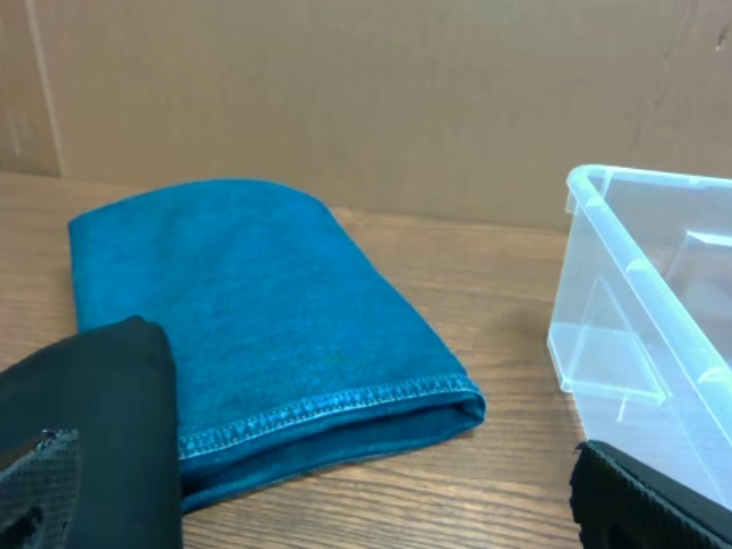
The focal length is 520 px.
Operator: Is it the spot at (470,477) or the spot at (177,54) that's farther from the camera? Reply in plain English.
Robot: The spot at (177,54), it's more distant.
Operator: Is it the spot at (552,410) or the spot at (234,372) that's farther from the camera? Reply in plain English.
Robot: The spot at (552,410), it's more distant.
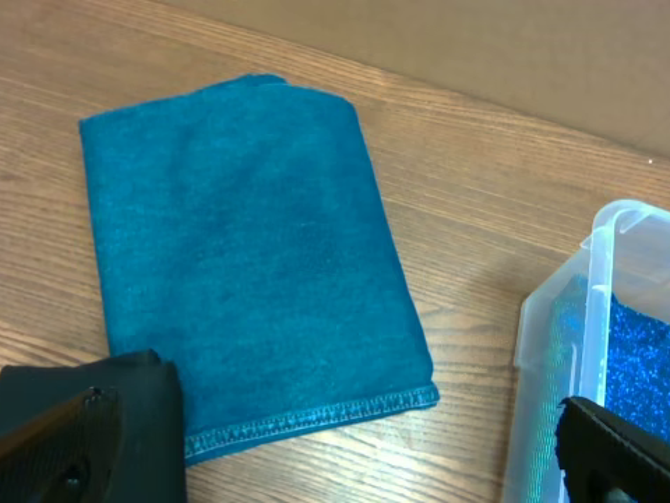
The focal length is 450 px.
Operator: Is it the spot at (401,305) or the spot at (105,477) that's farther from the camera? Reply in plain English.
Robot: The spot at (401,305), it's more distant.
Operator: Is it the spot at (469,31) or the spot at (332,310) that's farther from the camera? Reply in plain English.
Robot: The spot at (469,31), it's more distant.
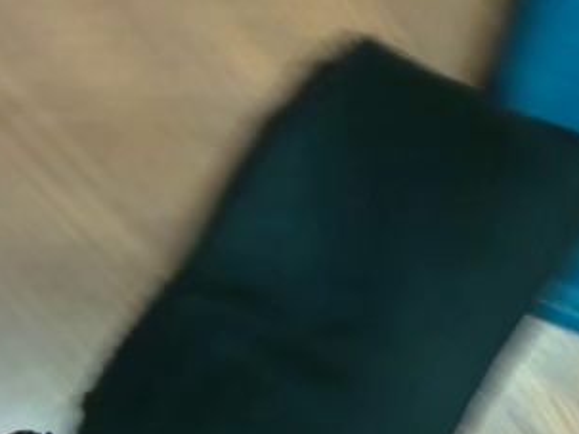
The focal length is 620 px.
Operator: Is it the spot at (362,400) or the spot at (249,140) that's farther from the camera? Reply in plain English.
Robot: The spot at (249,140), it's more distant.
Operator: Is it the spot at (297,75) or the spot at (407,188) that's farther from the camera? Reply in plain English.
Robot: The spot at (297,75), it's more distant.
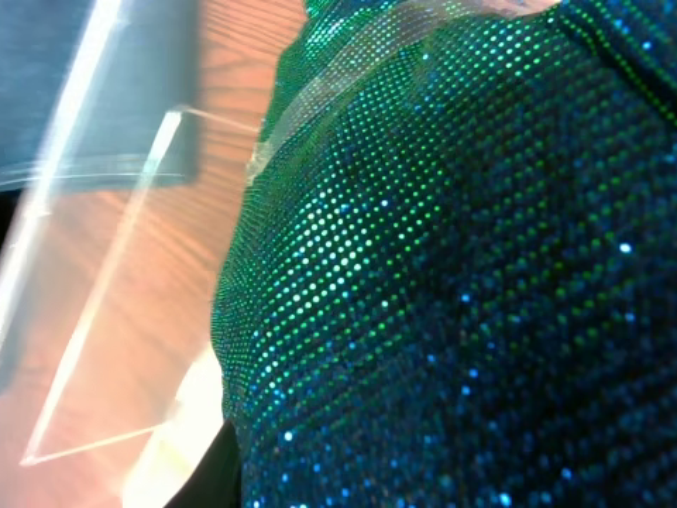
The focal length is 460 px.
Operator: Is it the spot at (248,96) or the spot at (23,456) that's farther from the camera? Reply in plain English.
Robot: The spot at (23,456), it's more distant.
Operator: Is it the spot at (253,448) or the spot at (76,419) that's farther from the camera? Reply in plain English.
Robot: The spot at (76,419), it's more distant.
